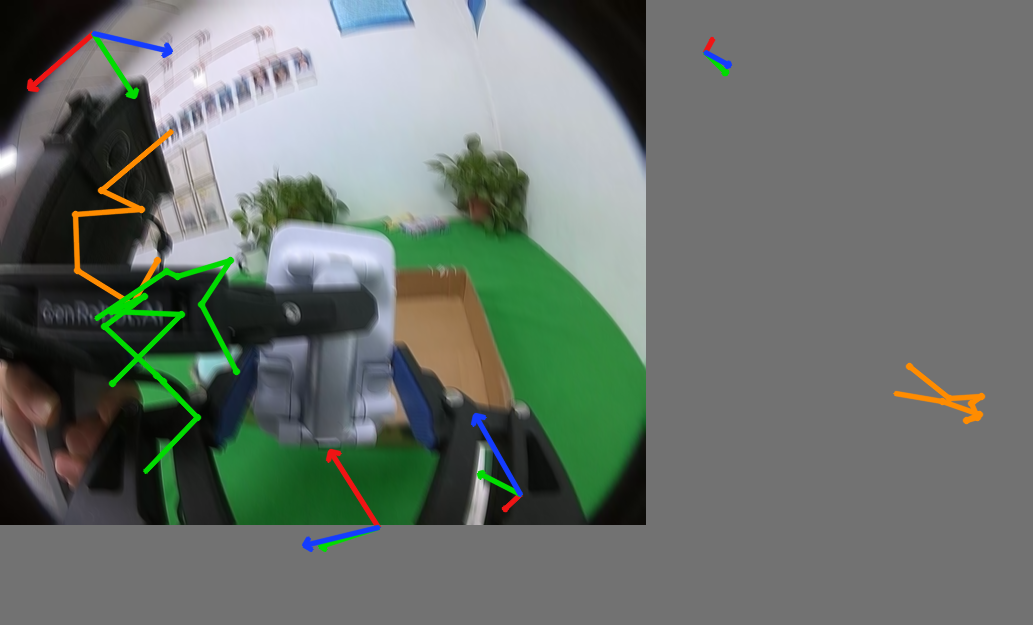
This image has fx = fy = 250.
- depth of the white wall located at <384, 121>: 100 centimeters
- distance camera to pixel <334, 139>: 112 centimeters
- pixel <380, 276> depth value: 12 centimeters
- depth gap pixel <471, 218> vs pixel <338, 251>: 84 centimeters
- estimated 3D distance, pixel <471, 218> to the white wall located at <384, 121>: 62 centimeters
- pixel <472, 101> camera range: 79 centimeters
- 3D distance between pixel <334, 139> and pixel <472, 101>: 75 centimeters
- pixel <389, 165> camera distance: 110 centimeters
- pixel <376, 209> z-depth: 122 centimeters
